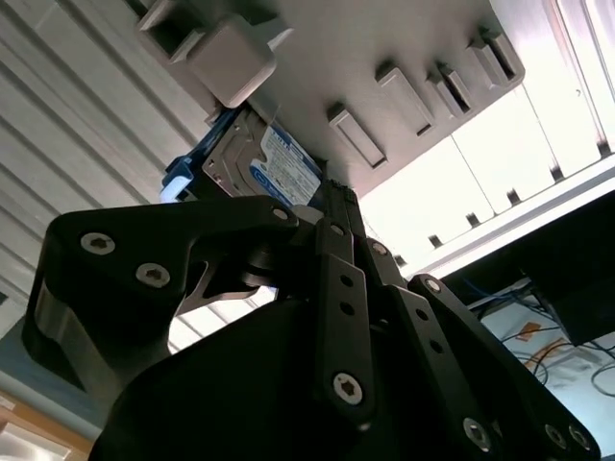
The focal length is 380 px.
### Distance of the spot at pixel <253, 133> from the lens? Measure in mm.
241 mm or so.

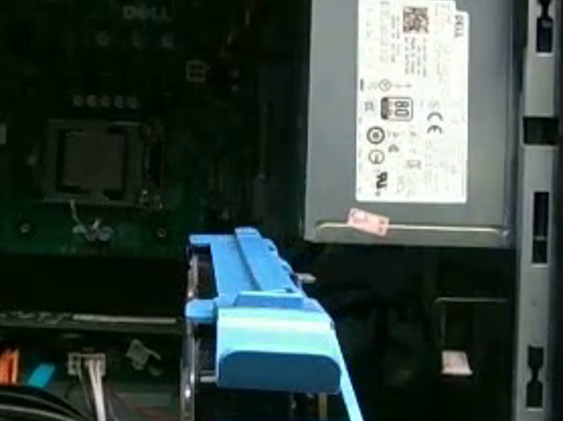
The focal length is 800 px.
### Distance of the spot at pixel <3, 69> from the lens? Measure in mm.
422 mm or so.

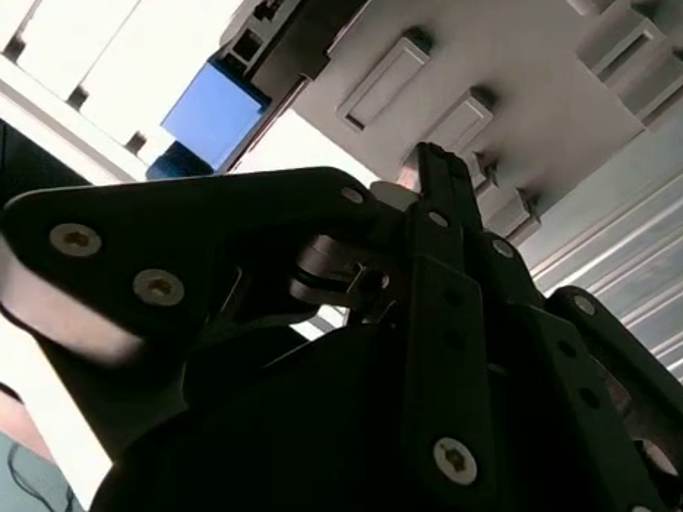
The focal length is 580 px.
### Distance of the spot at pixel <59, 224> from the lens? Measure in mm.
83 mm or so.

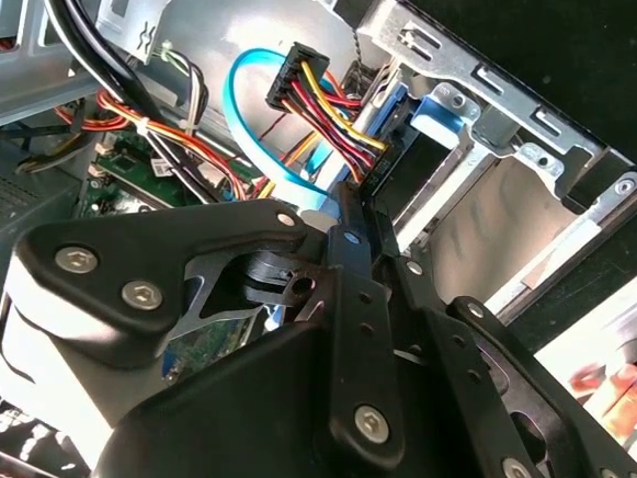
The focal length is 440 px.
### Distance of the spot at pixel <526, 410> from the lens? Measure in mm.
99 mm or so.

